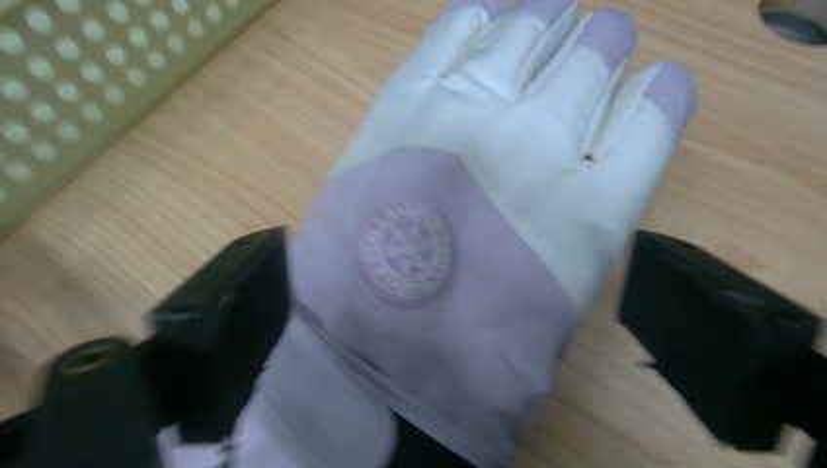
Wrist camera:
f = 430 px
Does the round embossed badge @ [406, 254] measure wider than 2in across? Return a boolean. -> false
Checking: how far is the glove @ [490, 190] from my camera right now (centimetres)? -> Roughly 12.7cm.
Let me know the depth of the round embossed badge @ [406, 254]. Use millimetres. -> Somewhere near 121mm.
